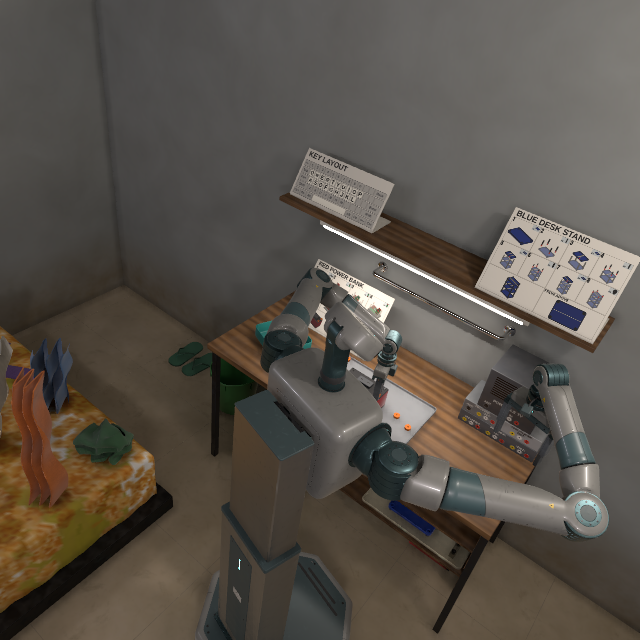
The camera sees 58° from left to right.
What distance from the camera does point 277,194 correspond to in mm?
2734

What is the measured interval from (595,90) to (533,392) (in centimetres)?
94.5

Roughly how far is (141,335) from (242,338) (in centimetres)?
132.3

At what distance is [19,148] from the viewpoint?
9.817ft

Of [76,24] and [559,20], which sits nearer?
[559,20]

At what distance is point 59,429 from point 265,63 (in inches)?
70.89

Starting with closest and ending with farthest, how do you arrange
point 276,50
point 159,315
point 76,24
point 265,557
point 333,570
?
point 265,557
point 276,50
point 333,570
point 76,24
point 159,315

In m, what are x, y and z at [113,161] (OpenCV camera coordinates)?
(-1.232, -0.945, 3.460)

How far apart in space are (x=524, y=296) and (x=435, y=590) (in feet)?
4.639

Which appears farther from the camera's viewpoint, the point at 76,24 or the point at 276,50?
the point at 76,24

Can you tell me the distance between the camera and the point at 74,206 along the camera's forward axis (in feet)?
11.198

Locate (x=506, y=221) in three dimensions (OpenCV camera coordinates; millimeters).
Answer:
(670, -354, 2084)

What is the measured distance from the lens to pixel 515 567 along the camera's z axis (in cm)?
268.4

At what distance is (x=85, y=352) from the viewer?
3.448 metres

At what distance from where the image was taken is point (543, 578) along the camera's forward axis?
265.8 centimetres

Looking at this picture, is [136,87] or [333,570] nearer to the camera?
[333,570]

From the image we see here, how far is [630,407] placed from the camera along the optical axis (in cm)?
209.3

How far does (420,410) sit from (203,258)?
1.618 meters

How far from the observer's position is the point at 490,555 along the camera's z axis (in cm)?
271.7

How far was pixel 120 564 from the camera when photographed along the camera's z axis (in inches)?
97.13

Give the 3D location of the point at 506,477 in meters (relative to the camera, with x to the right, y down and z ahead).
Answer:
(0.683, 0.577, 2.124)

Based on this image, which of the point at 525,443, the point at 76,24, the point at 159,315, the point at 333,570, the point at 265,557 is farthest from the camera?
the point at 159,315

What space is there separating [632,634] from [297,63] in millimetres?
2798
